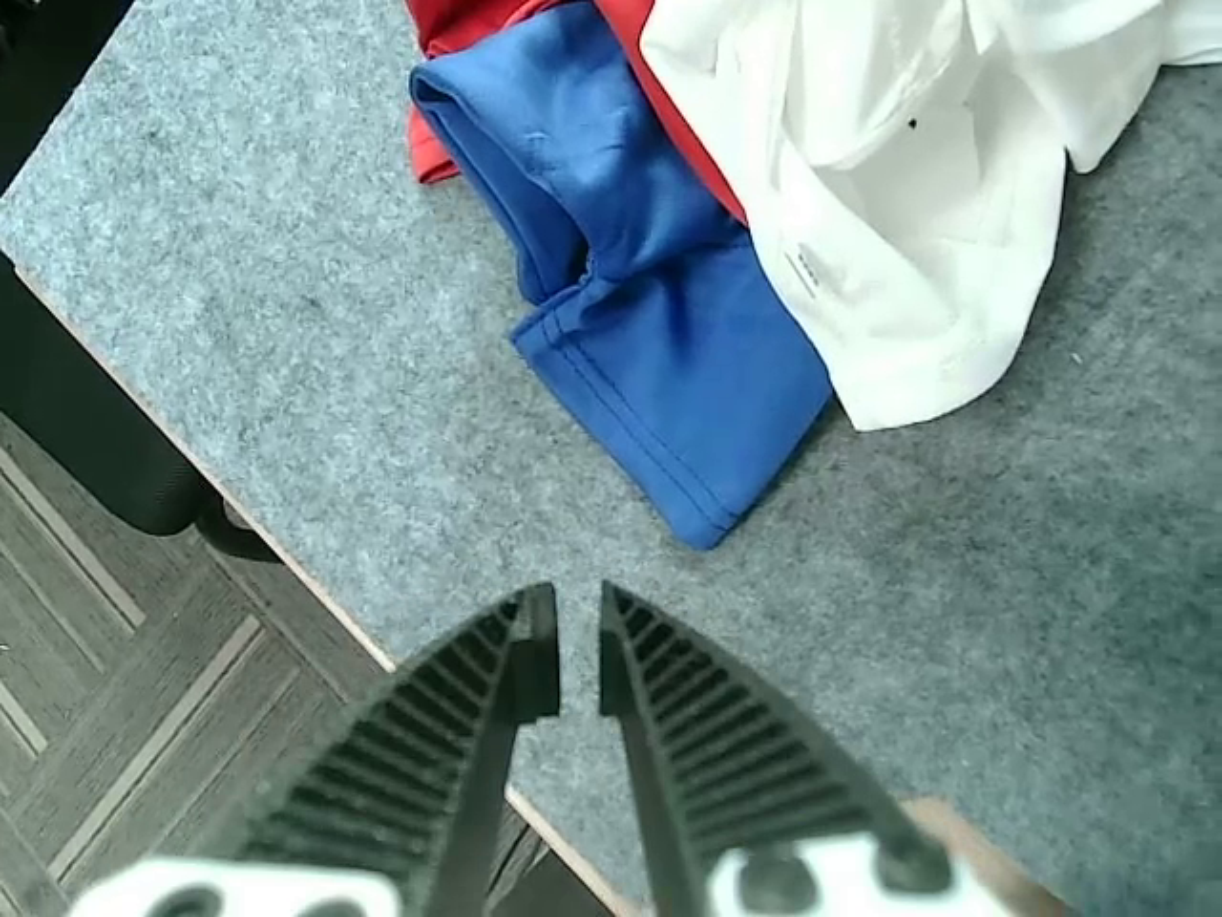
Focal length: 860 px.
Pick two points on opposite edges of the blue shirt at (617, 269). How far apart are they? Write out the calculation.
True size ≈ 14.9 cm
Opposite edges: (469, 50), (765, 487)
Size in the image = √((765 - 469)² + (487 - 50)²) = 528 px
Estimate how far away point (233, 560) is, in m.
1.141
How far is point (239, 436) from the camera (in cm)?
33.4
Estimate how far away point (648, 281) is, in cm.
28.0
